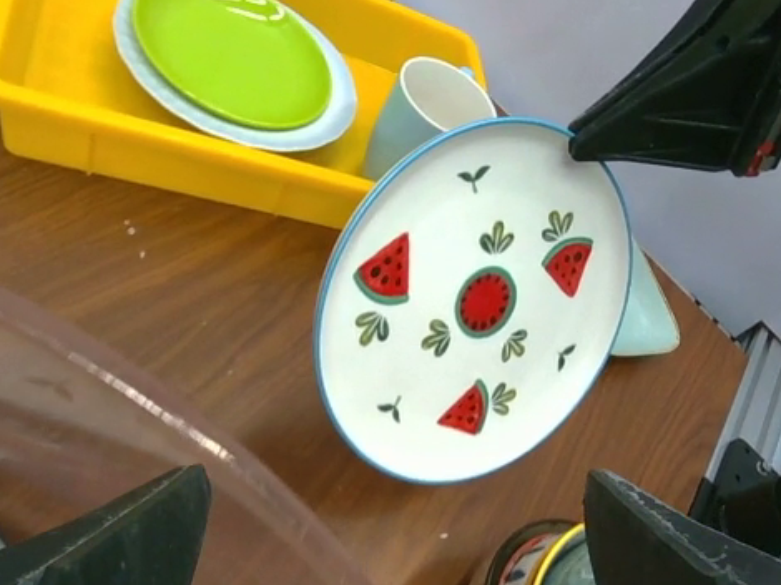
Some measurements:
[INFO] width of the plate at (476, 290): 200 millimetres
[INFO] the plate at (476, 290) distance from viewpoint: 353 millimetres
